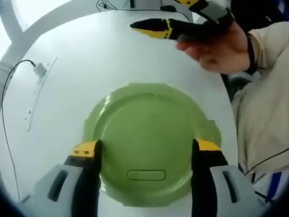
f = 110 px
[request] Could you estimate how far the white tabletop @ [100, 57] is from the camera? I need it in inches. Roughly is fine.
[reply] About 11 inches from the camera.
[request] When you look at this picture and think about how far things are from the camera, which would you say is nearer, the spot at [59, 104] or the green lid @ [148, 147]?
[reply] Pretty sure it's the green lid @ [148, 147].
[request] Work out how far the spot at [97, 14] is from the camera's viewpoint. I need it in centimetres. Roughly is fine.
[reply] Around 43 centimetres.
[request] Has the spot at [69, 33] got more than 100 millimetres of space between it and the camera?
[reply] yes
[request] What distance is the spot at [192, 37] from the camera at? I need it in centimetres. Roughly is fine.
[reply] Somewhere near 13 centimetres.
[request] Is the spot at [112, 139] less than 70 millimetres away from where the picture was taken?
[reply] no
